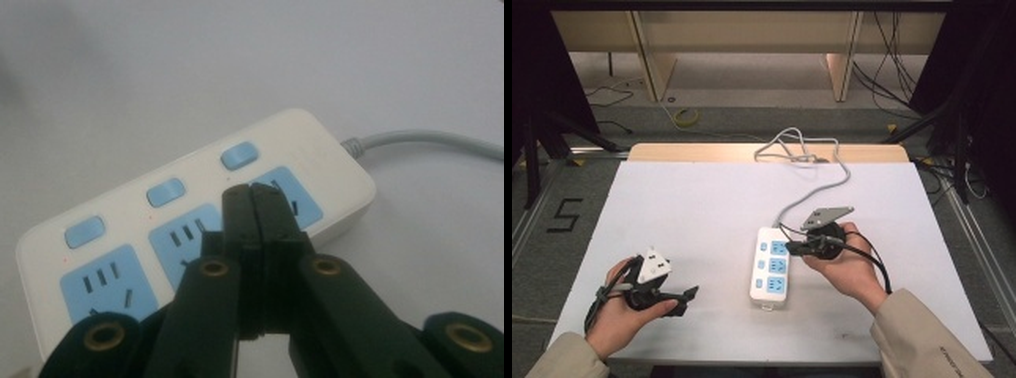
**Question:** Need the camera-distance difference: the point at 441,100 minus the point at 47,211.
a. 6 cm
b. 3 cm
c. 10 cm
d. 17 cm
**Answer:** a.

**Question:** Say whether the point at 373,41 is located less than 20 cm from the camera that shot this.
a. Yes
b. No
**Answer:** b.

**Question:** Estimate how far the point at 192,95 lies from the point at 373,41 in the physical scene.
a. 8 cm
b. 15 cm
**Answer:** b.

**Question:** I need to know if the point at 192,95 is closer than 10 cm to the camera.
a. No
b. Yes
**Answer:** a.

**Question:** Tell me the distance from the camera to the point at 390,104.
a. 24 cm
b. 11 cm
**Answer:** a.

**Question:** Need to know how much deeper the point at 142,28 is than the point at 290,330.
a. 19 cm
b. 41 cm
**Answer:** a.

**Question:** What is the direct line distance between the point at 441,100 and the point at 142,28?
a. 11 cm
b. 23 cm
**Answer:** b.

